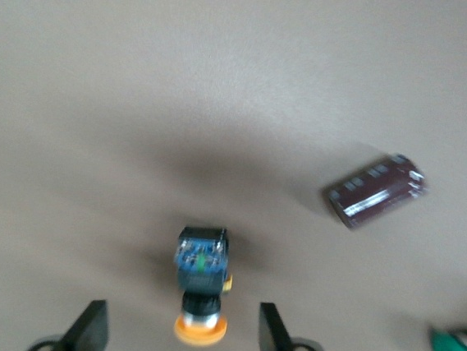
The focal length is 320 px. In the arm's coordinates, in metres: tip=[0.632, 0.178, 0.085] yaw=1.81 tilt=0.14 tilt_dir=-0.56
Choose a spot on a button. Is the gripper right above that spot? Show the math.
Button: at (202, 284)
Spot straight below the gripper: (197, 270)
Error right in the picture: about 0.003 m
Error up in the picture: about -0.010 m
Picture right, in the arm's axes = (cos(yaw), sin(yaw)) = (cos(1.81), sin(1.81)) = (-0.237, 0.972)
Picture up, in the arm's axes = (-sin(yaw), cos(yaw)) = (-0.972, -0.237)
Move = error right * picture right + error up * picture up = 0.003 * (-0.237, 0.972) + (-0.010) * (-0.972, -0.237) = (0.009, 0.005) m
Goal = tip + move = (0.632, 0.178) + (0.009, 0.005) = (0.641, 0.183) m
Distance to move = sqrt(0.009^2 + 0.005^2) = 0.010 m
Lined up (within 0.02 m)? 0.010 < 0.02, so yes
